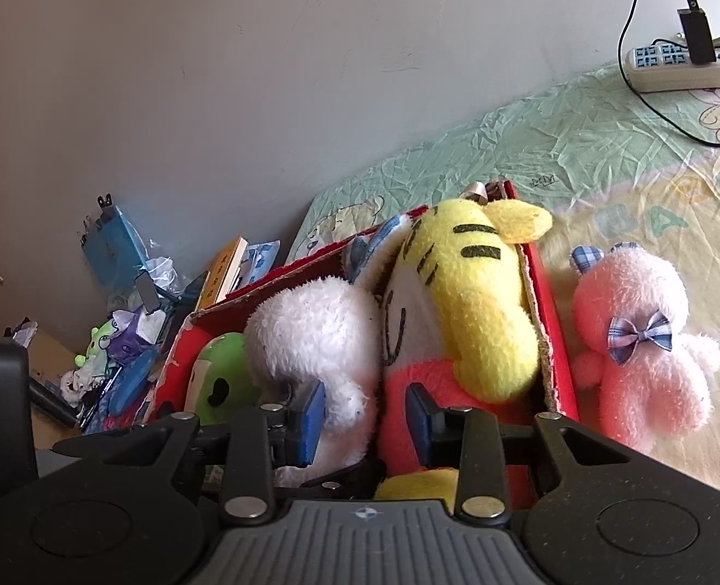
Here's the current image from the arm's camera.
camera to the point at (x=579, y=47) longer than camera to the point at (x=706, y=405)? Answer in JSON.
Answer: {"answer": true}
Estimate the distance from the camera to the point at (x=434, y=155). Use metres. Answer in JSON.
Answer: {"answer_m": 0.582}
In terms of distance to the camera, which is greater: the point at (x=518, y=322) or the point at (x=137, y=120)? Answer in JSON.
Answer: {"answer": "point at (x=137, y=120)"}
